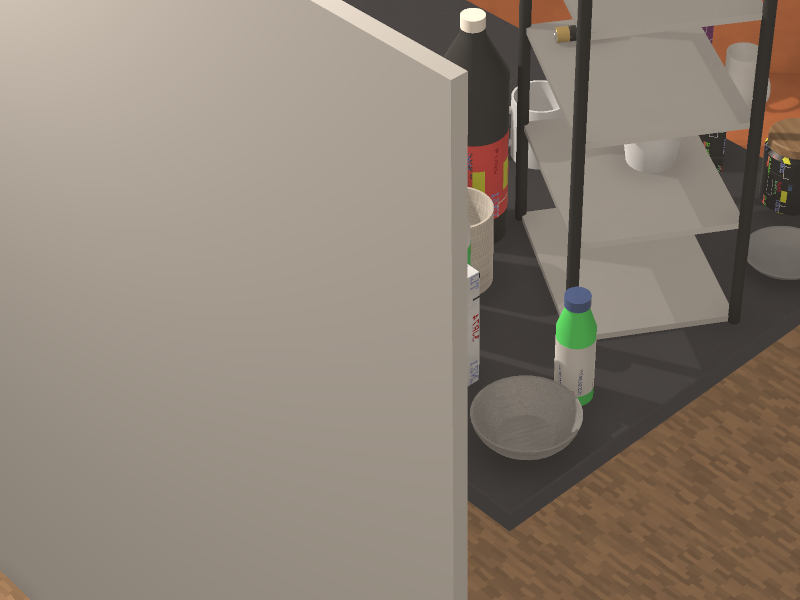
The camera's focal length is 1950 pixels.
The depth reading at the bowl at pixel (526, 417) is 2.18 meters.
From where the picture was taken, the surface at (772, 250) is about 2.40 meters away.
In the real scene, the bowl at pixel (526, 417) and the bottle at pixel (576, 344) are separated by 0.11 meters, point to point.
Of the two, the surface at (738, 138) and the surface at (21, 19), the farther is the surface at (738, 138).
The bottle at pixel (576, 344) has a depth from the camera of 2.14 meters.
